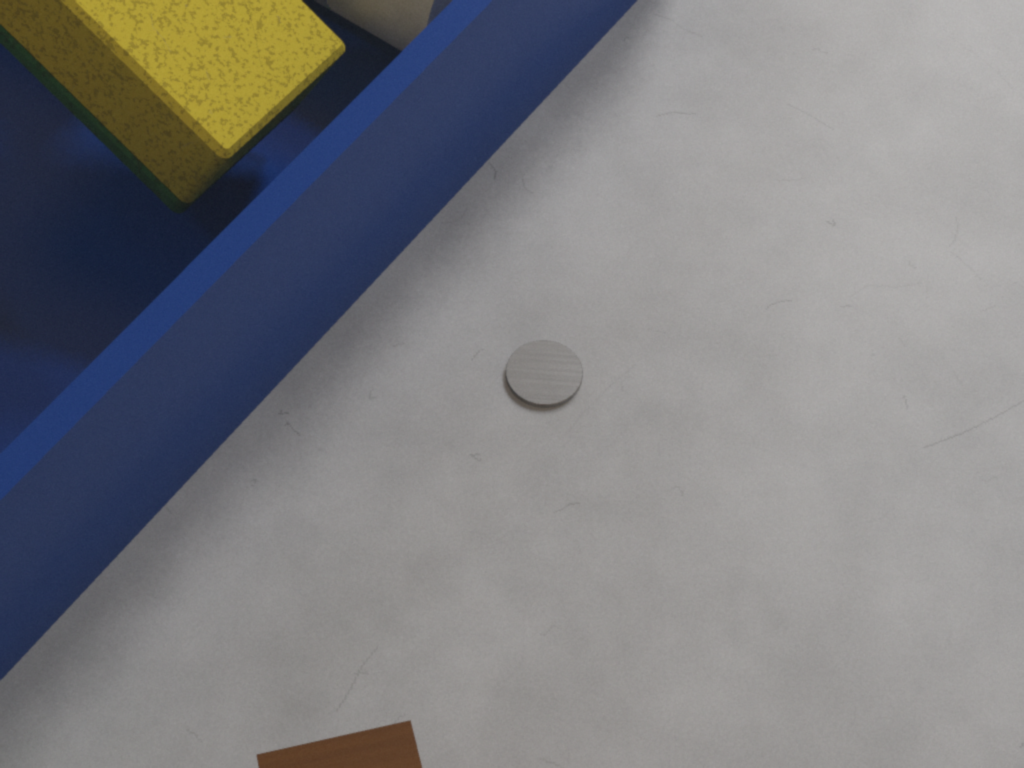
1. The spot at pixel (82, 411) — depth? (in mm) Format: JSON
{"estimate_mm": 575}
2. Is the spot at pixel (299, 137) further away from the camera than the spot at pixel (2, 590)? Format: JSON
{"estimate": true}
3. Report the point-to-point distance between the coin at (544, 373) and the spot at pixel (299, 137). (in mm) Format: JSON
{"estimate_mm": 117}
4. What distance is the coin at (544, 373) from the camera at? (in mm) Format: JSON
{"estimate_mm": 671}
5. Need depth of the spot at pixel (465, 100) from the camera. (in mm) Format: JSON
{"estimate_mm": 675}
6. Out of the spot at pixel (329, 105) and the spot at pixel (539, 743), which one is the farther away? Format: JSON
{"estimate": "spot at pixel (329, 105)"}
7. I'd like the distance from the camera to the spot at pixel (996, 465). (in mm) Format: JSON
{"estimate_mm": 660}
